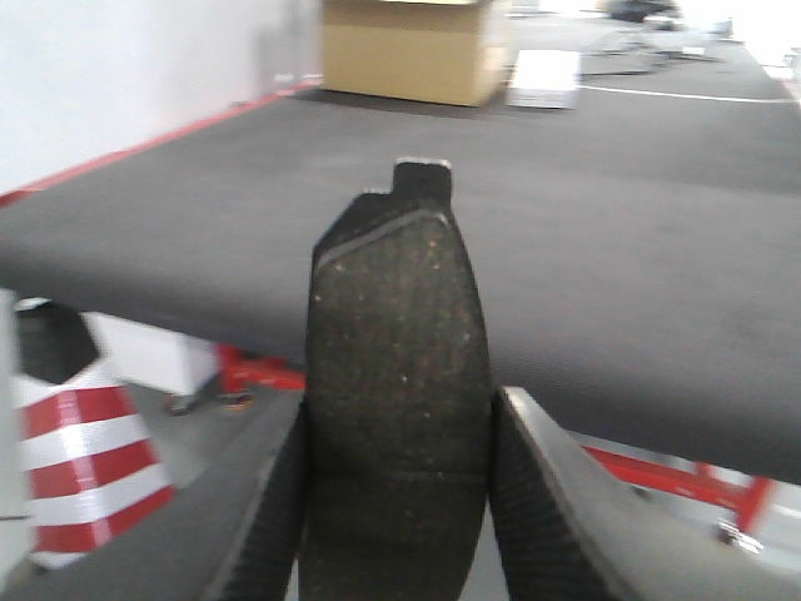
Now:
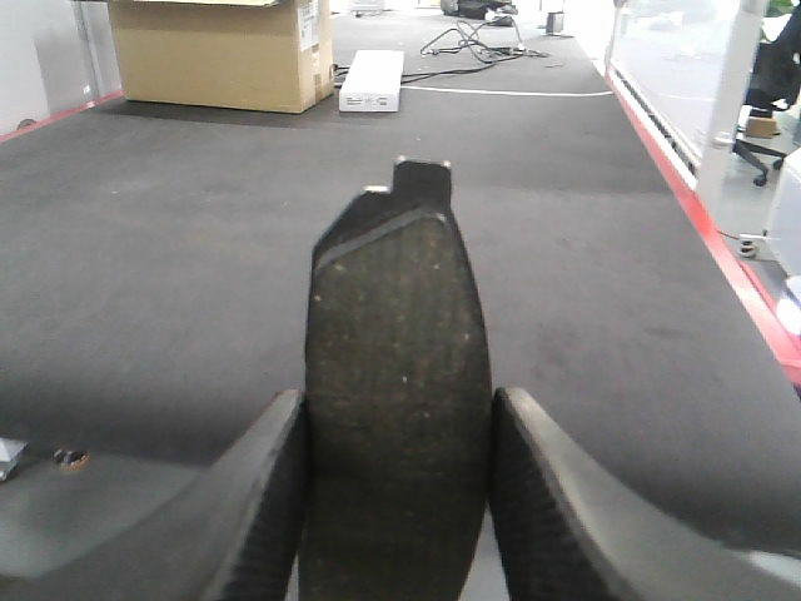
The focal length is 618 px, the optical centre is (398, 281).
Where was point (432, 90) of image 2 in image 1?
[601, 90]
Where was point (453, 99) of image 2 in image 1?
[623, 99]
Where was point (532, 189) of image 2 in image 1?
[712, 187]
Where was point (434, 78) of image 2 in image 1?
[603, 78]
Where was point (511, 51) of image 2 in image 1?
[680, 55]
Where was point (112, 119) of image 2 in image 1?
[310, 105]
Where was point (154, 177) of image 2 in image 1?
[356, 155]
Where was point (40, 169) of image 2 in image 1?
[262, 143]
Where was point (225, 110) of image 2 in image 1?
[406, 101]
